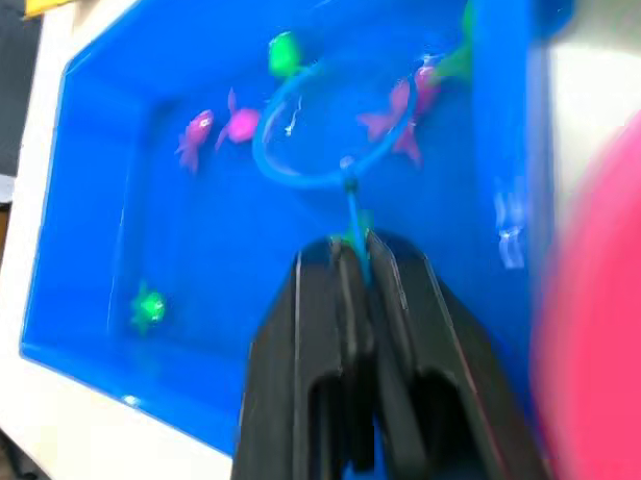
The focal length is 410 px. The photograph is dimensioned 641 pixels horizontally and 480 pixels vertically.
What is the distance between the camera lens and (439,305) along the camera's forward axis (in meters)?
0.065

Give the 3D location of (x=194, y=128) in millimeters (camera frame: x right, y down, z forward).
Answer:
(-80, -71, 258)

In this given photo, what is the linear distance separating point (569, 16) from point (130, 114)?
273 mm

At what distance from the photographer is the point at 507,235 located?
87 mm

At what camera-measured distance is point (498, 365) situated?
0.060 meters

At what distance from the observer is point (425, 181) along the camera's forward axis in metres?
0.149

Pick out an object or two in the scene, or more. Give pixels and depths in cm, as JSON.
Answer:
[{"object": "pink fish", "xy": [401, 98], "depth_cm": 15.6}]

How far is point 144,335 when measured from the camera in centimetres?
26.5

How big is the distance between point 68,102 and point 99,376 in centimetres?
18.3

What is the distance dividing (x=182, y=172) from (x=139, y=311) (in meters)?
0.096

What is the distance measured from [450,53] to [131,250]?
0.792 ft

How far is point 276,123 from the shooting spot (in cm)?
18.9

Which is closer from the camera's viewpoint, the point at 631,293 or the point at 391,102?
the point at 631,293

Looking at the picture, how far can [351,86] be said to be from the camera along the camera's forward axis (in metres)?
0.175

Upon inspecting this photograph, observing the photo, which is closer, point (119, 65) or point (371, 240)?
point (371, 240)

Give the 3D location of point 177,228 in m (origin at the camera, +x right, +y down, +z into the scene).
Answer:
(-0.092, -0.007, 0.263)

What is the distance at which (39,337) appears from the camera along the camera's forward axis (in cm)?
25.2

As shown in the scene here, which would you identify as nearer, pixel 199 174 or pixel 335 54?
pixel 335 54
